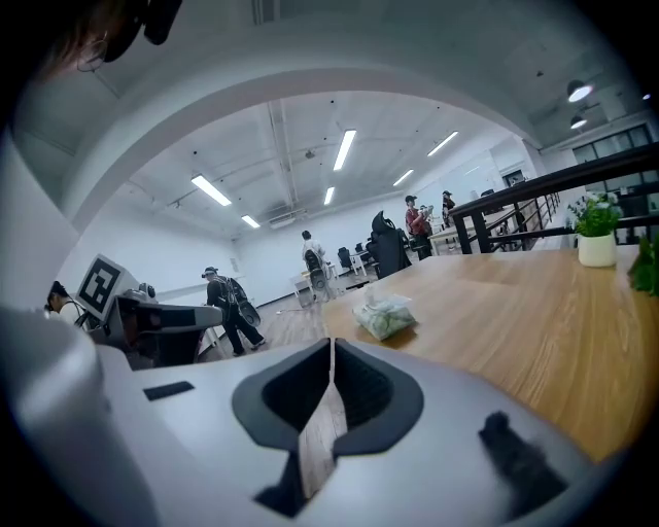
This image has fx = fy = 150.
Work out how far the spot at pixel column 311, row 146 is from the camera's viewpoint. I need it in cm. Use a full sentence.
The z-distance from the camera to the spot at pixel column 311, row 146 is 312.3 centimeters.
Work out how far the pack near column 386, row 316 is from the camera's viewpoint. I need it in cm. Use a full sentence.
The z-distance from the camera to the pack near column 386, row 316 is 35.7 centimeters.
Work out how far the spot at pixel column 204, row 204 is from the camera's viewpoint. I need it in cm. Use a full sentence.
The z-distance from the camera to the spot at pixel column 204, row 204 is 309.9 centimeters.
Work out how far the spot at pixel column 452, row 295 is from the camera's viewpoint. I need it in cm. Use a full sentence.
The z-distance from the camera to the spot at pixel column 452, row 295 is 40.7 centimeters.
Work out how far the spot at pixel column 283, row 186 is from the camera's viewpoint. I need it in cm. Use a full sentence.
The z-distance from the camera to the spot at pixel column 283, row 186 is 416.8 centimeters.
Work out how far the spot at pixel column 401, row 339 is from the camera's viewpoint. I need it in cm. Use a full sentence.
The z-distance from the camera to the spot at pixel column 401, row 339 is 33.5 centimeters.
